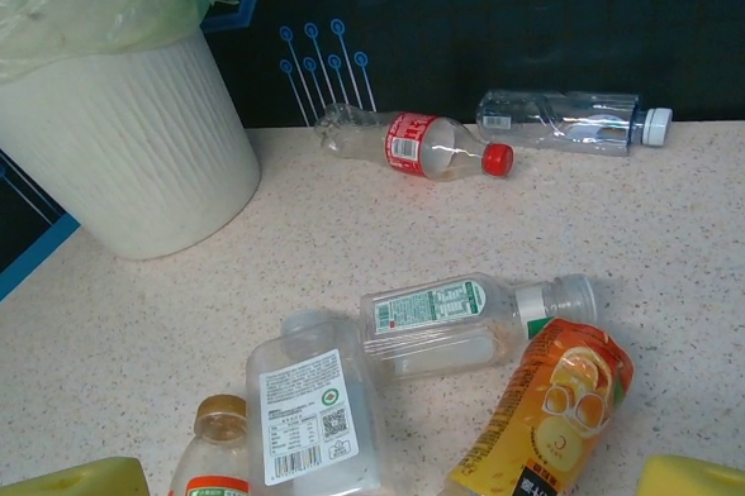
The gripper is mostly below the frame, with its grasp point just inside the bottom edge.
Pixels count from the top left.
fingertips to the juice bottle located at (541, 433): 8 inches
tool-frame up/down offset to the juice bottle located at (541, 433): down: 4 inches
